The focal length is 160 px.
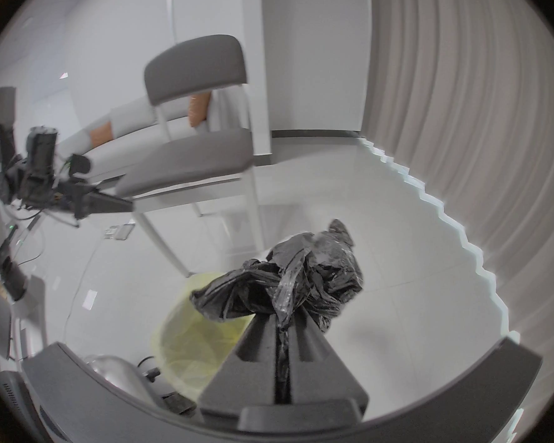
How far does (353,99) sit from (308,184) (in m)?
1.35

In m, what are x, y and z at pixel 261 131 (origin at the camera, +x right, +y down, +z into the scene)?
(-0.118, -0.651, 1.074)

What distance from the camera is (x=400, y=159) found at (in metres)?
1.13

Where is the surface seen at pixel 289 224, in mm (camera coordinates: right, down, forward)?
(63, 13, 796)

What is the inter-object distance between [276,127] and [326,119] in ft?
1.93

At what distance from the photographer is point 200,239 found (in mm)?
754

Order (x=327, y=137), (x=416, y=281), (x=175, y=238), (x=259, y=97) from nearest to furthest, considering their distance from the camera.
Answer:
(x=416, y=281) → (x=175, y=238) → (x=259, y=97) → (x=327, y=137)

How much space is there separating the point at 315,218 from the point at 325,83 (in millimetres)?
1544

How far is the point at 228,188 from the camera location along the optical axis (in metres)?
0.37

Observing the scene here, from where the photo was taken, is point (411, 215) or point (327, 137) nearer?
point (411, 215)

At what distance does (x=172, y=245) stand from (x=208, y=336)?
0.55 metres

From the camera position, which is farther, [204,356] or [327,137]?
[327,137]

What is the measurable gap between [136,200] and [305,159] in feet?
4.12

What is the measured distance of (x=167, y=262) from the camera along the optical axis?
2.166ft

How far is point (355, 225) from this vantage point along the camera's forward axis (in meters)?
0.76

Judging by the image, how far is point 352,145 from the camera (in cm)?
159.0

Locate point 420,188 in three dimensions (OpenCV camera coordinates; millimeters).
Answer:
(1106, -244, 973)

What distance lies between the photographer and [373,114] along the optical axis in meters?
1.35

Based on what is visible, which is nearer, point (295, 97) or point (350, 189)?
point (350, 189)

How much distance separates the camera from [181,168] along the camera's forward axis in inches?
12.46

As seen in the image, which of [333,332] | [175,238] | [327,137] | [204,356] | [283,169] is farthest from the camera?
[327,137]

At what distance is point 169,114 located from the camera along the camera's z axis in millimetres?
1210

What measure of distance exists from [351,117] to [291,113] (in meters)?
0.72
